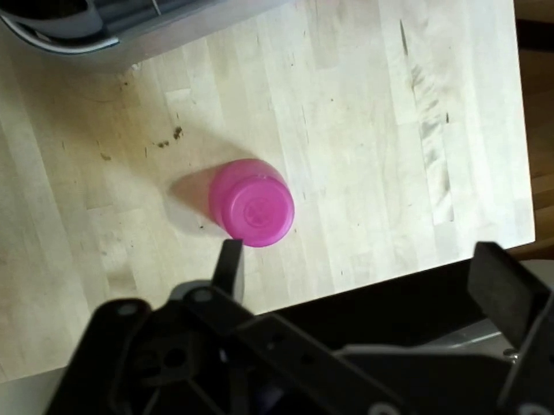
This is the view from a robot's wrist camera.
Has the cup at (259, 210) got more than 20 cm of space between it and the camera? yep
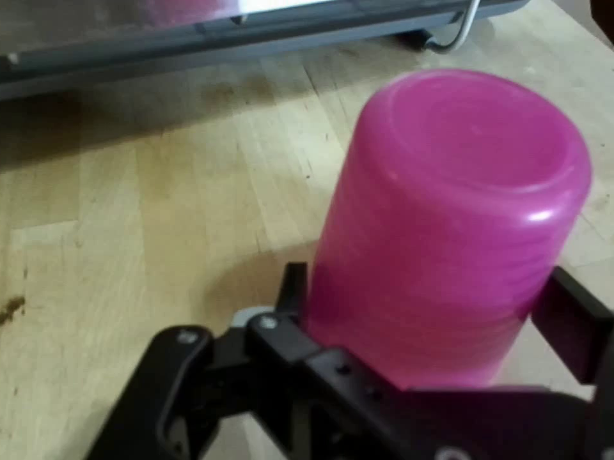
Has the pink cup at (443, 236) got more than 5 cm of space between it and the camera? yep
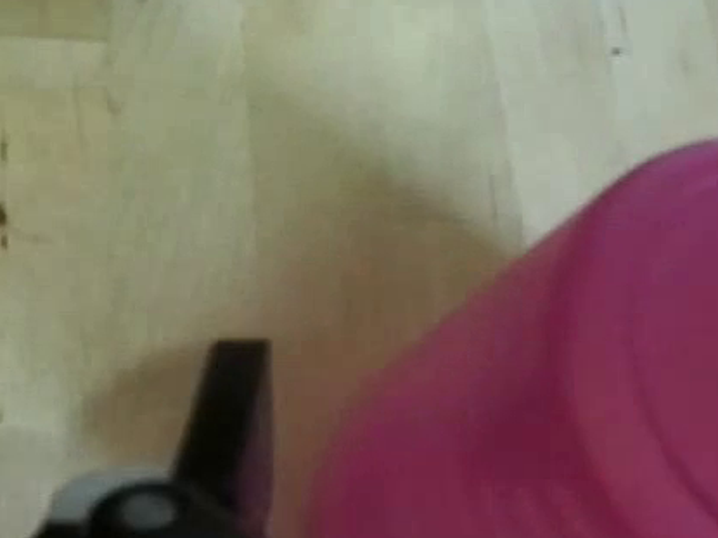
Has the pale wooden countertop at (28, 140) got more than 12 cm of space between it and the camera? yep
